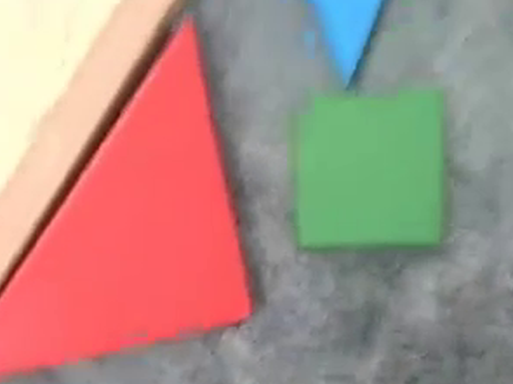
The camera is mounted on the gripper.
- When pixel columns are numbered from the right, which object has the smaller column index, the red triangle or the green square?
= the green square
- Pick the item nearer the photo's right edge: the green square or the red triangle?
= the green square
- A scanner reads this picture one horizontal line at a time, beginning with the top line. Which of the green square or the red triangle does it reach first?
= the green square
